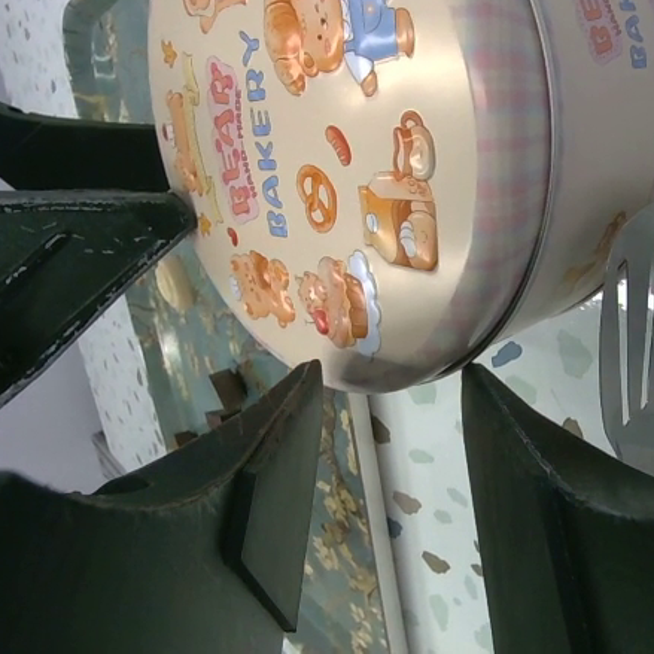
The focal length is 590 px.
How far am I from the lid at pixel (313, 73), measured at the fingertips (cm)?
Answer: Estimated at 7.3 cm.
